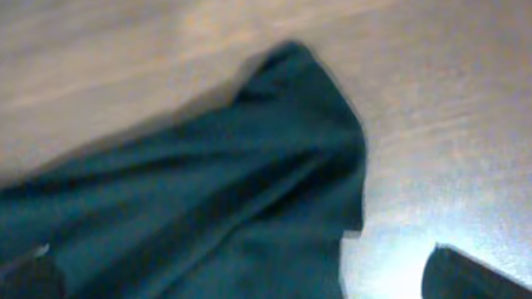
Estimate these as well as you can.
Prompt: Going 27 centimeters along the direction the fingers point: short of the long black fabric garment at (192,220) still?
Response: no

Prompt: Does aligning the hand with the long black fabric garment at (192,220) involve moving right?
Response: no

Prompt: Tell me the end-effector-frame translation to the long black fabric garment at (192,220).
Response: 3.5 centimeters left, 10.4 centimeters down and 14.9 centimeters forward

